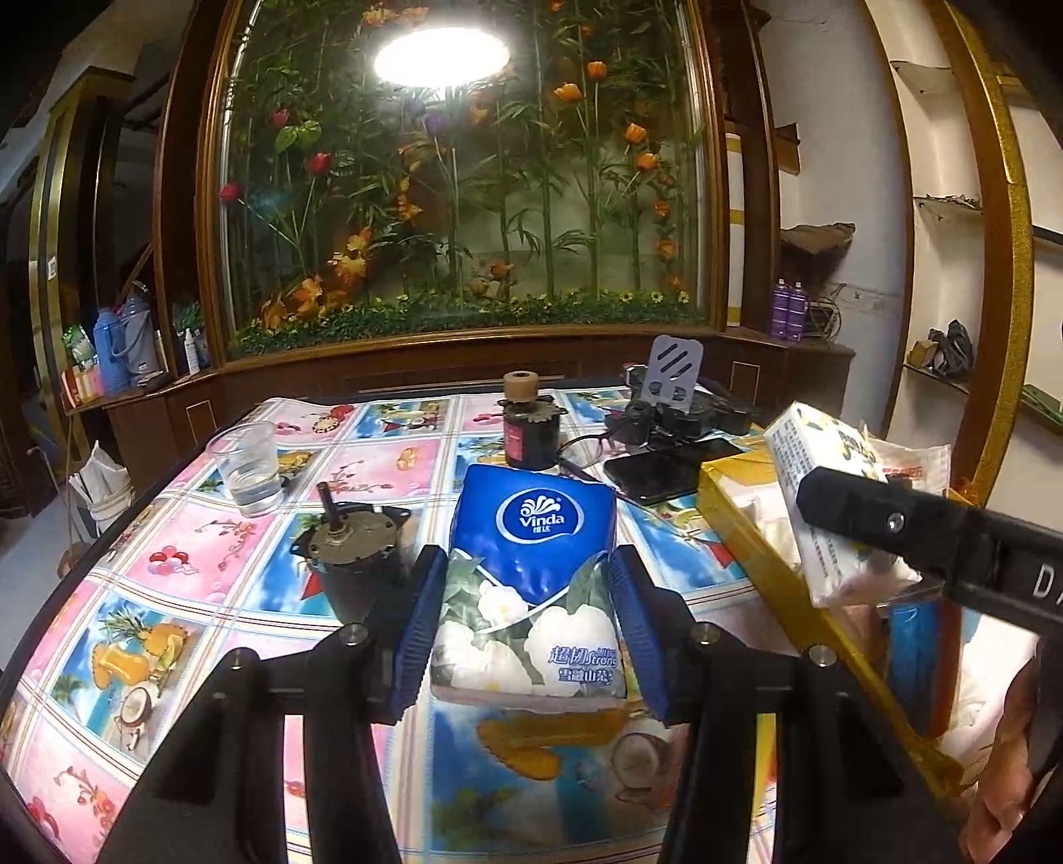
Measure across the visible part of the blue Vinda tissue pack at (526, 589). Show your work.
Physical size: about 4.6 cm
Edge pixels: (446, 580), (610, 599)
Size in the image = sqrt((610 - 446)^2 + (599 - 580)^2) = 165 px
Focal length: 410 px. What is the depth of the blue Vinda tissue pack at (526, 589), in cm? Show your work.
Distance from the camera = focal length * physical size / size in the image = 410 * 4.6 / 165 = 11.4 cm
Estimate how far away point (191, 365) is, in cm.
111.5
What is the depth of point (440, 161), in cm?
103.9
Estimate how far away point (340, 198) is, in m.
1.05
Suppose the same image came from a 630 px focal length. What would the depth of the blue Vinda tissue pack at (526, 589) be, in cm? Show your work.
Distance from the camera = focal length * physical size / size in the image = 630 * 4.6 / 165 = 17.6 cm
